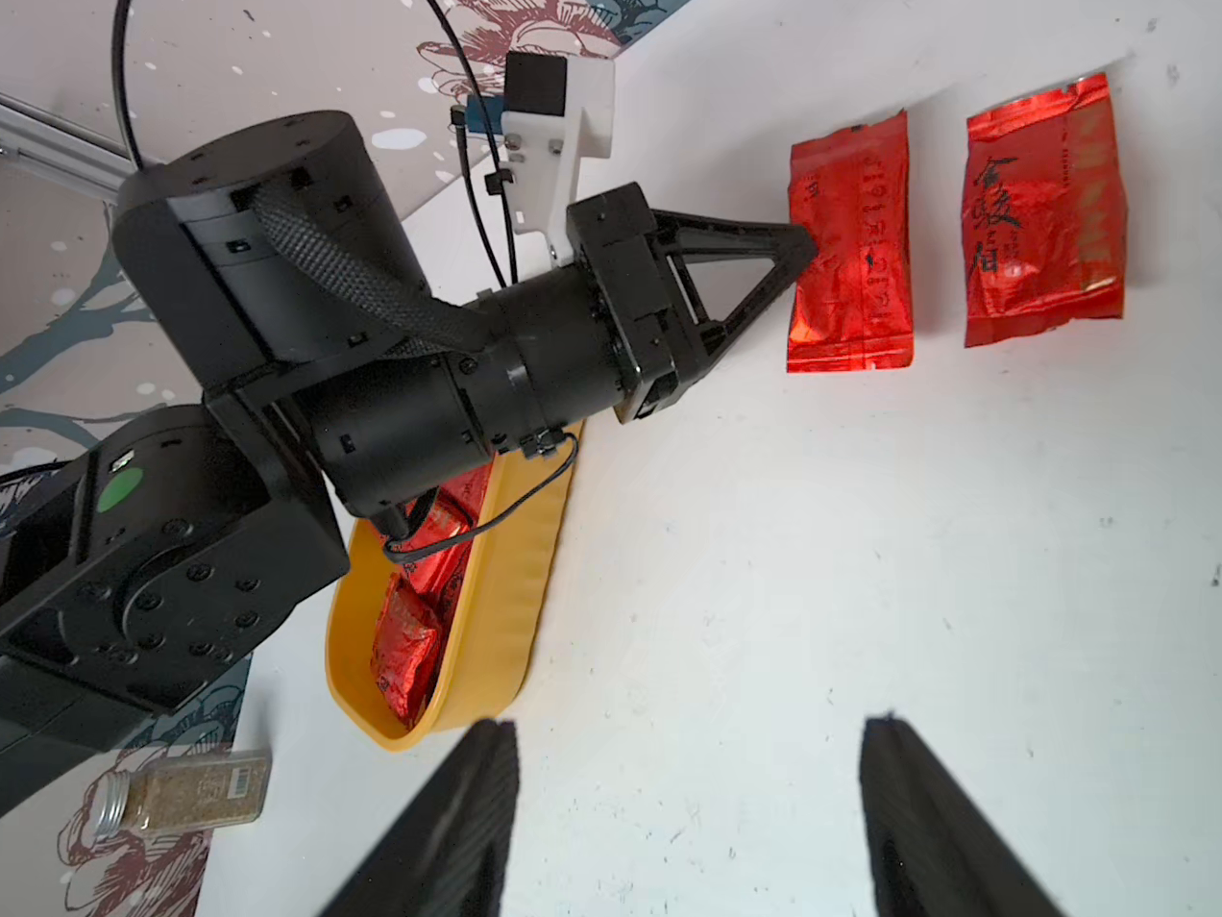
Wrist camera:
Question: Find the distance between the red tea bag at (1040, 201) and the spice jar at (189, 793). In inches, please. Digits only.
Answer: 29.2

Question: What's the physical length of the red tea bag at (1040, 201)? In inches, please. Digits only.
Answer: 3.9

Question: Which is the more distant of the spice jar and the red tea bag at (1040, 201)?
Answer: spice jar

